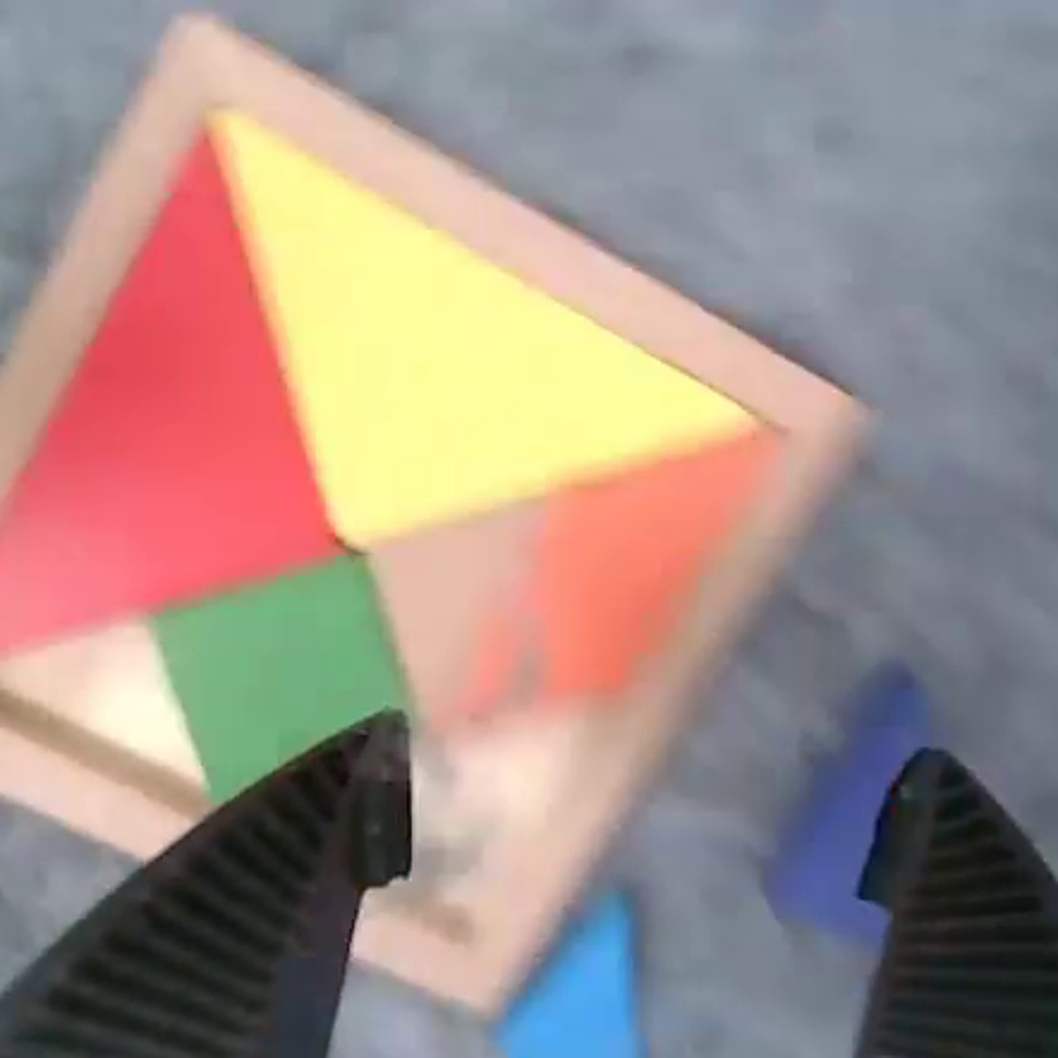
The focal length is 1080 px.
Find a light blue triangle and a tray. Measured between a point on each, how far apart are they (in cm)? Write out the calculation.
Light blue triangle: pixel (575, 1011), depth ≈ 19.0 cm
Tray: pixel (17, 381), depth ≈ 17.1 cm
Difference in the image plane ≈ 14.0 cm
Depth difference = 19.0 − 17.1 = 1.9 cm
Total distance = √(difference in the image plane² + depth difference²) = √(14.0² + 1.9²) = 14.1 cm
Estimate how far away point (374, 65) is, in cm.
17.1
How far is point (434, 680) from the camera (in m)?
0.180
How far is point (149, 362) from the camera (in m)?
0.171
